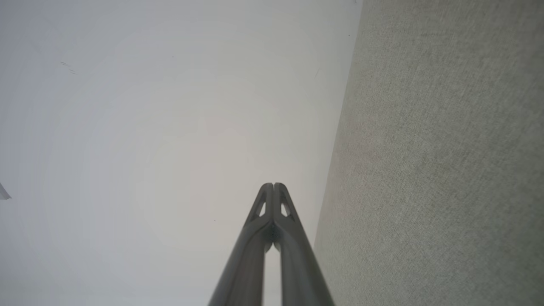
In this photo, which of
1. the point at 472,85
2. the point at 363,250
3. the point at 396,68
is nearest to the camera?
the point at 472,85

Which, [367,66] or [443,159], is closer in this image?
[443,159]

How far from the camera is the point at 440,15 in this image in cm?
14.3

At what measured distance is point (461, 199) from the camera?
131 millimetres

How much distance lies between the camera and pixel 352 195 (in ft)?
0.987

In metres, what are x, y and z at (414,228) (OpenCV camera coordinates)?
(0.121, 0.064, 0.173)

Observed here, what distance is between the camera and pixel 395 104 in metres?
0.198

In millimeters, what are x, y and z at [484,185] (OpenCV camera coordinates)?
(125, 20, 117)

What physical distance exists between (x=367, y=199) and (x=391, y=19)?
0.196 metres

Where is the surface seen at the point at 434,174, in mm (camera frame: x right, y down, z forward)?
(121, 16, 152)

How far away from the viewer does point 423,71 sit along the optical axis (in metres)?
0.161

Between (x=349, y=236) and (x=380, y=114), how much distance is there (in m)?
0.188

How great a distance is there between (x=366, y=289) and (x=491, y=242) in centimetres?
18.9

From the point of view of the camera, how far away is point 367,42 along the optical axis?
25.9cm

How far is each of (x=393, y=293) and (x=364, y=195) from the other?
0.340 feet

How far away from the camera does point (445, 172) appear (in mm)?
142

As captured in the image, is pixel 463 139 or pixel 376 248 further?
pixel 376 248

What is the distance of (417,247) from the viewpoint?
0.170 meters

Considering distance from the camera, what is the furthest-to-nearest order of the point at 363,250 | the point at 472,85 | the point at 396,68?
the point at 363,250 → the point at 396,68 → the point at 472,85

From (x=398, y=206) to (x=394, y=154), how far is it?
0.049m

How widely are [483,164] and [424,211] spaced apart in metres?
0.059

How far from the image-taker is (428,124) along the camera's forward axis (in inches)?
6.18

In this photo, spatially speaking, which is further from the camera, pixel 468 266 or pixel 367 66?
pixel 367 66
